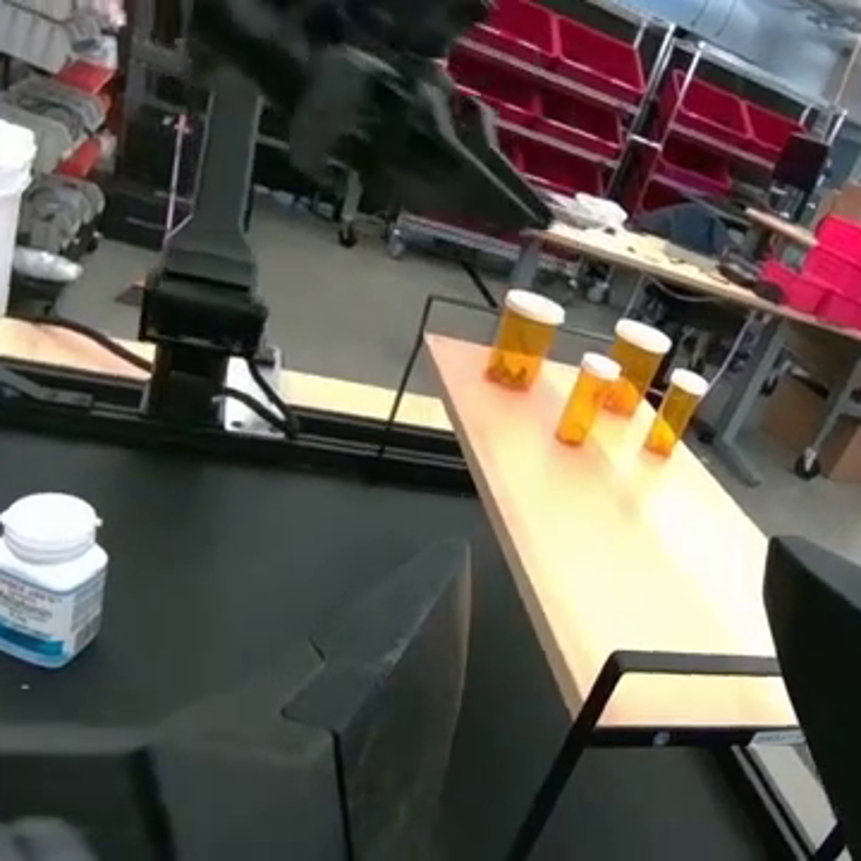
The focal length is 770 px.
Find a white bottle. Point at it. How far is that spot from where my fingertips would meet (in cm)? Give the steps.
Where the fingertips would meet: pixel (617, 565), depth ≈ 10.9 cm
White bottle: pixel (46, 560), depth ≈ 38.4 cm
Ahead = object depth - fingertip depth = 38.4 - 10.9 = 27.5 cm
Right of the fingertips ≈ -25.9 cm
Down from the fingertips ≈ 4.5 cm
Total distance = √(ahead² + right² + down²) = √(27.5² + (-25.9)² + 4.5²) = 38.0 cm
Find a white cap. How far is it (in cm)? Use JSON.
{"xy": [630, 331], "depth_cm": 60.9}
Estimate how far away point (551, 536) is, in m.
0.42
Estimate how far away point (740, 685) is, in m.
0.37
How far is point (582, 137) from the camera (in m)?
4.35
